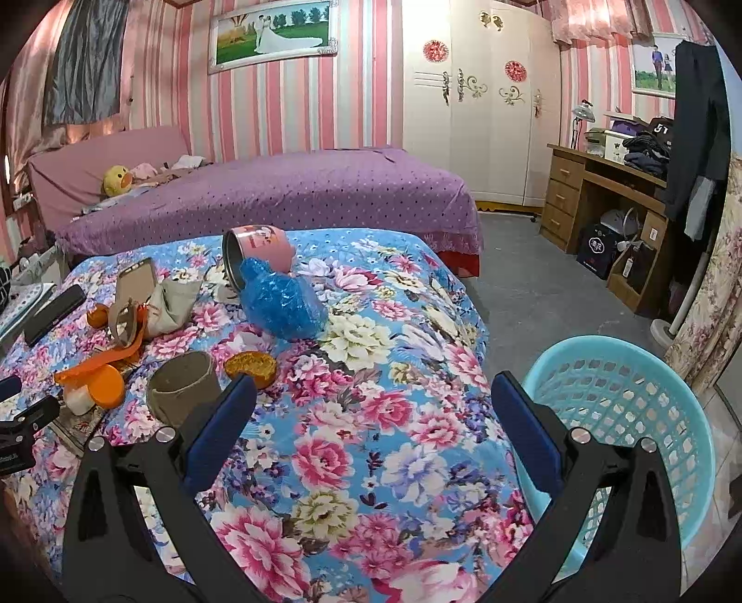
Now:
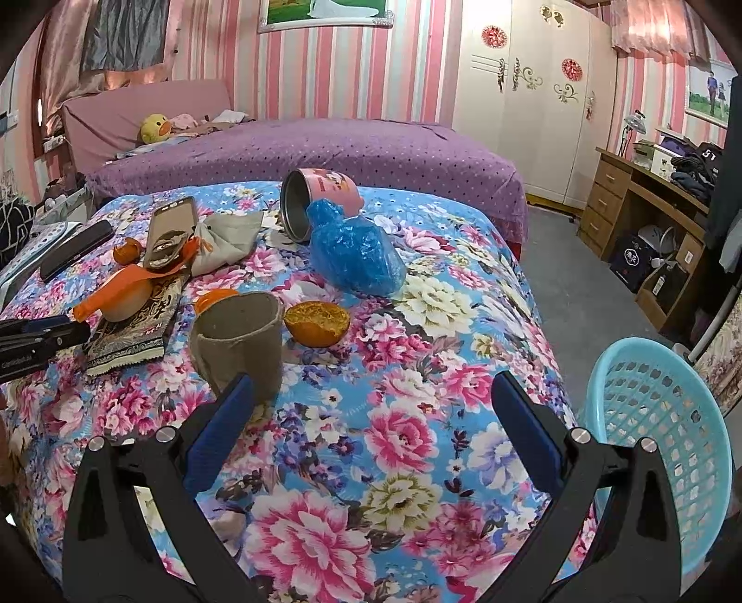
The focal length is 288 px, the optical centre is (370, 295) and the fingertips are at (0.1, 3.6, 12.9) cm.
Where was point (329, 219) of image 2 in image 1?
[255, 276]
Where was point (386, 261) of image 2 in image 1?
[305, 308]
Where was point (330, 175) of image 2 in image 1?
[260, 230]
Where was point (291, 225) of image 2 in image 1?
[235, 279]
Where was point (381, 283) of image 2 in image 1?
[304, 328]
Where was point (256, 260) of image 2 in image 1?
[206, 316]
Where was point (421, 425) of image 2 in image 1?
[339, 449]
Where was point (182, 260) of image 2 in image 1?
[141, 326]
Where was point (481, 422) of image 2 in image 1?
[394, 443]
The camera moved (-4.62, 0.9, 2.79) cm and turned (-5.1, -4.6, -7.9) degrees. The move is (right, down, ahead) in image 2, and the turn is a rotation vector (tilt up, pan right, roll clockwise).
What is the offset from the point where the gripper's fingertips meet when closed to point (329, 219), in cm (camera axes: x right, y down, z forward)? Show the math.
In image 1: (255, 276)
Lens distortion: too large to triangulate
Depth by eye ≈ 22.1 cm
Right of the camera ≈ -3.3 cm
Down from the camera ≈ -6.0 cm
Offset = (right, down, depth) - fingertips = (-3.3, -6.0, 22.1) - (0.1, 3.6, 12.9) = (-3.4, -9.6, 9.2) cm
Between the fingers? no
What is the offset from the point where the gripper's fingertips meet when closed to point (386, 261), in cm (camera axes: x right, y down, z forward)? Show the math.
In image 1: (305, 308)
Lens distortion: small
Corrected for the turn = (305, 308) rotated by (5.1, 4.6, 7.9) degrees = (329, 275)
Disparity in x = 329 - 386 = -57 px
Pixels from centre = 329 - 370 = -41 px
Depth = (focal length * move right - pixels from centre * move ahead) / disparity = (288 * (-4.62) - (-41) * 2.79) / (-57) = (-1330.56 - (-114.39)) / (-57) = -1216.17 / (-57) = 21.3 cm
Right of the camera = (x - centre x) * depth / focal length = (386 - 370) * 21.3 / 288 = 1.2 cm
Down from the camera = (y - centre y) * depth / focal length = (261 - 295) * 21.3 / 288 = -2.5 cm
Offset = (right, down, depth) - fingertips = (1.2, -2.5, 21.3) - (0.1, 3.6, 12.9) = (1.1, -6.1, 8.4) cm
Between the fingers? no
